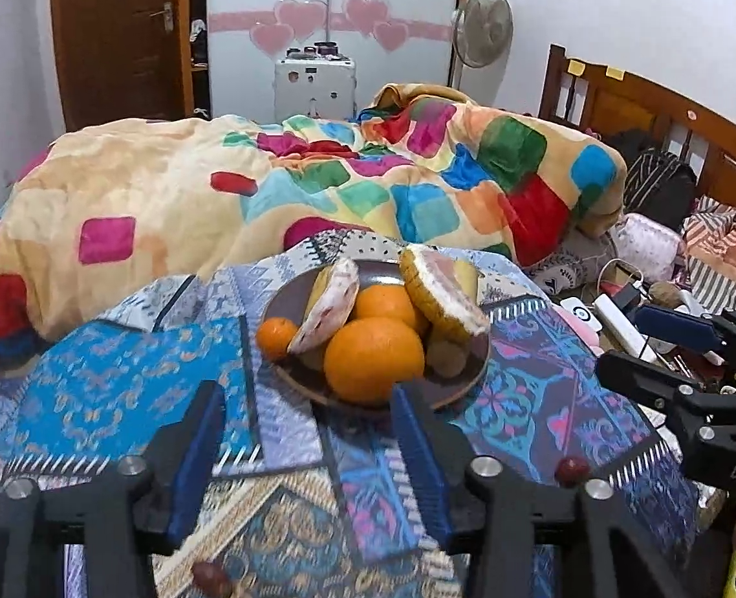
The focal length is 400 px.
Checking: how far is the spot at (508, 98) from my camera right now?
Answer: approximately 175.7 cm
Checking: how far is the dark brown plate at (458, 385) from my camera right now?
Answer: approximately 29.2 cm
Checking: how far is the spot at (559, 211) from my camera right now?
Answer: approximately 64.9 cm
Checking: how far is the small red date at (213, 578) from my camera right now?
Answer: approximately 16.5 cm
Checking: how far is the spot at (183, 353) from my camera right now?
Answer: approximately 30.9 cm
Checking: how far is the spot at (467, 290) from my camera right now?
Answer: approximately 33.4 cm
